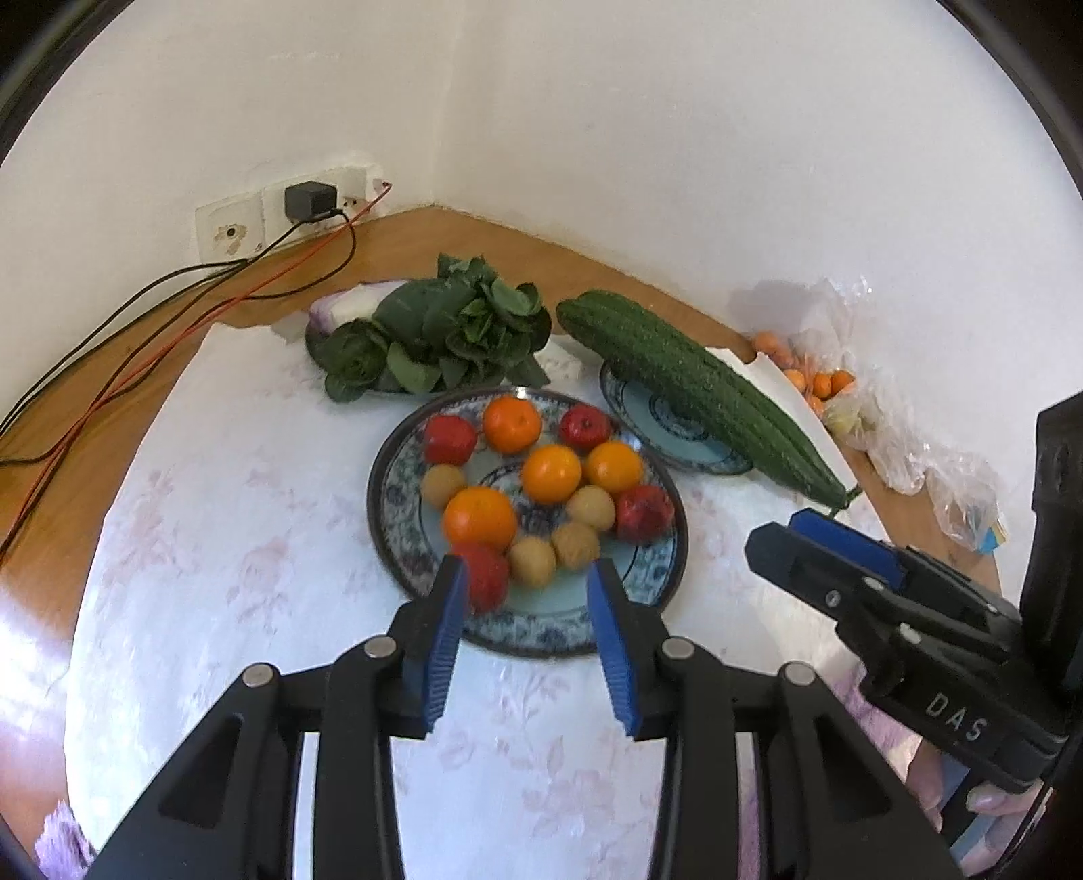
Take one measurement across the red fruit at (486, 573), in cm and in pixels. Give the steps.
Actual size ~ 2.9 cm
Endpoints: (476, 543), (497, 607)
Apparent size = sqrt((497 - 476)**2 + (607 - 543)**2) = 67 px
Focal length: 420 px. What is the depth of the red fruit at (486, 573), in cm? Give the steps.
Distance from the camera = focal length * actual size / apparent size = 420 * 2.9 / 67 = 18.2 cm
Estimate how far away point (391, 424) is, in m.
0.25
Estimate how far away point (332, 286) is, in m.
0.37
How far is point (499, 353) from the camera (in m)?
0.29
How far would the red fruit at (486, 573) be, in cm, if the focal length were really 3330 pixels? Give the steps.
Distance from the camera = focal length * actual size / apparent size = 3330 * 2.9 / 67 = 144.1 cm
